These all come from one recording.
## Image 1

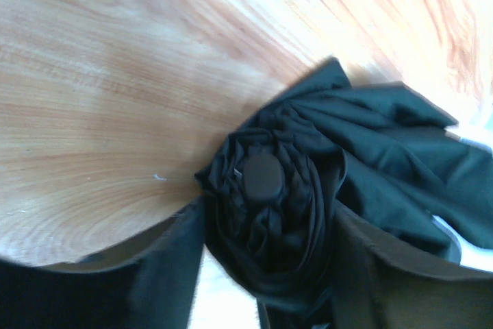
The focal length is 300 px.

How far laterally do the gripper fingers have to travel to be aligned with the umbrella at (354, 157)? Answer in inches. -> Right by 2.1 inches
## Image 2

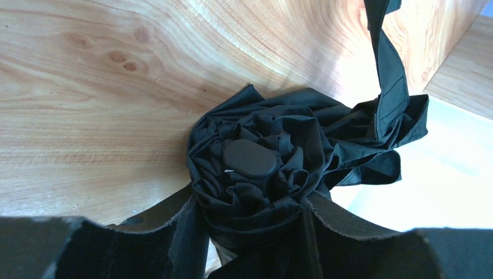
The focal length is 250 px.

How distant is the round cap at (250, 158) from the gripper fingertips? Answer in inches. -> About 1.6 inches
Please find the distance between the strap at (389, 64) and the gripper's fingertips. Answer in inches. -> About 4.1 inches
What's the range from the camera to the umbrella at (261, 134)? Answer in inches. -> About 5.1 inches
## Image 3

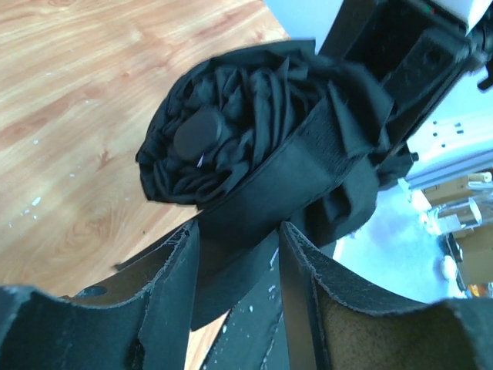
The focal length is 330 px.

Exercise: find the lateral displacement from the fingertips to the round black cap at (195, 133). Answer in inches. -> Left by 0.6 inches
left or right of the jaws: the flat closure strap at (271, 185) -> Right
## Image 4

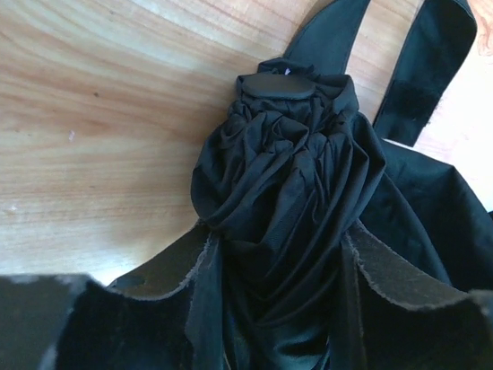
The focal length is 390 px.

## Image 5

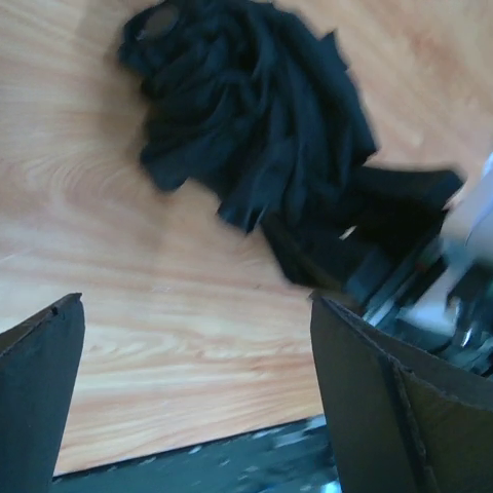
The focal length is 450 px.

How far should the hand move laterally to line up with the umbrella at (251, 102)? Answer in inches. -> Right by 0.9 inches
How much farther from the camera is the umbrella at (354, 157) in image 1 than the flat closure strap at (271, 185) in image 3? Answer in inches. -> 1.8 inches
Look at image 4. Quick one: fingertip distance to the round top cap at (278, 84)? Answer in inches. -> About 2.0 inches
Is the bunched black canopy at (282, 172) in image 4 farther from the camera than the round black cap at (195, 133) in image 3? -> No
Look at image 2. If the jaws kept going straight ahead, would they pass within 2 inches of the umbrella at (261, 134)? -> Yes
